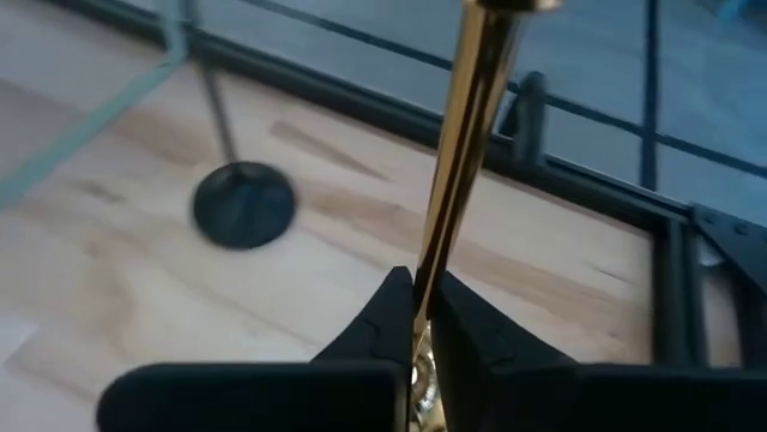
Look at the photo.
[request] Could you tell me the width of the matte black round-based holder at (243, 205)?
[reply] About 2.6 inches.
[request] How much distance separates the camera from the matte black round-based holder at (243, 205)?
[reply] About 9.8 inches.
